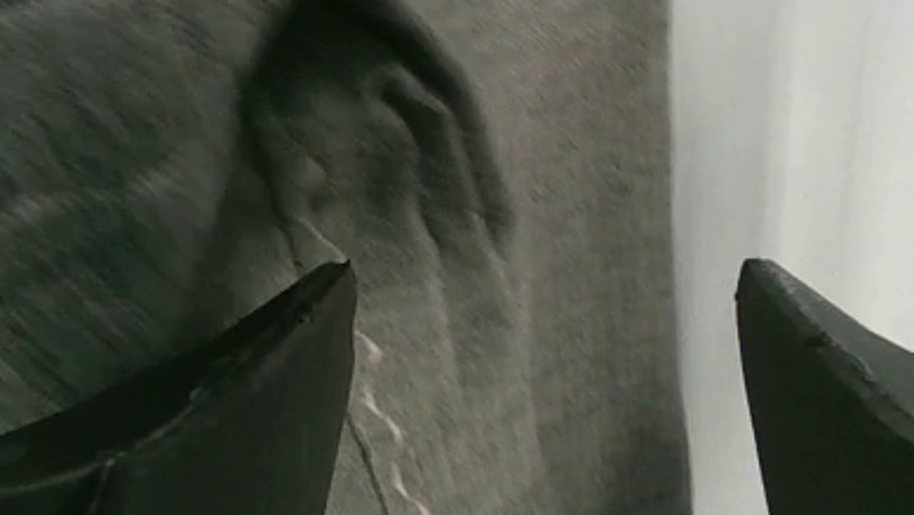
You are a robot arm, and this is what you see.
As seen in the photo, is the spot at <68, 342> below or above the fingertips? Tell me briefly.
The spot at <68, 342> appears below the fingertips in the photo.
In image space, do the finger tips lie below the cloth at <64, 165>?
Yes.
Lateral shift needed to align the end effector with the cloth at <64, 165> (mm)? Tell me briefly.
I'd say 61 mm left.
